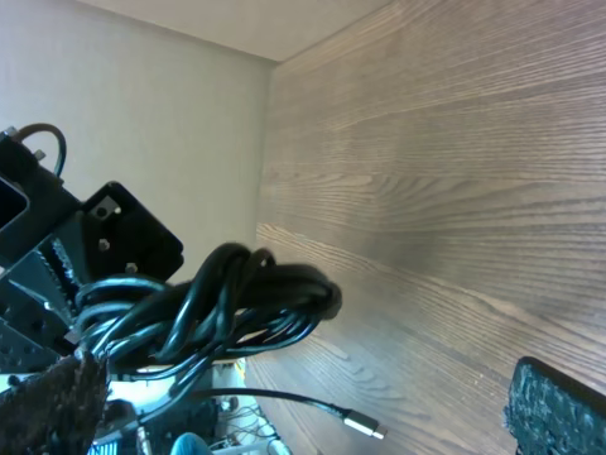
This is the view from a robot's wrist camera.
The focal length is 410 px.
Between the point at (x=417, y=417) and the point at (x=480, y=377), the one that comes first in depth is the point at (x=480, y=377).
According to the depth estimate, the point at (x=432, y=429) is 48.0 cm from the camera.
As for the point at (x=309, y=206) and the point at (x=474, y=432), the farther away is the point at (x=309, y=206).
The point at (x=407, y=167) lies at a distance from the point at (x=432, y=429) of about 32.5 cm.
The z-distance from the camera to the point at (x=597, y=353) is 32.4 cm.
